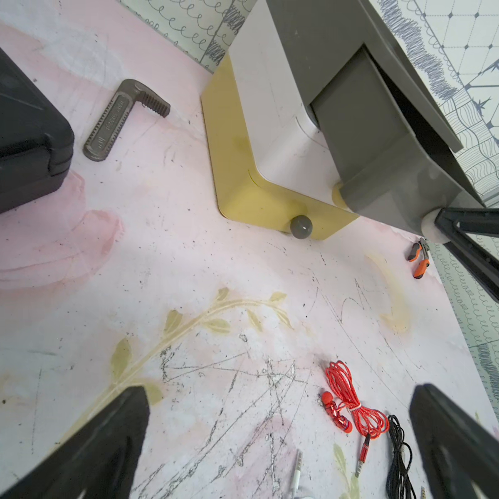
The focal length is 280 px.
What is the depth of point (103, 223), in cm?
23.1
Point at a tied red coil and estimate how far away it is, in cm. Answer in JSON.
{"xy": [372, 423], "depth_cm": 34.1}
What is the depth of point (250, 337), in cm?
27.8
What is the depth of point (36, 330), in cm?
17.4
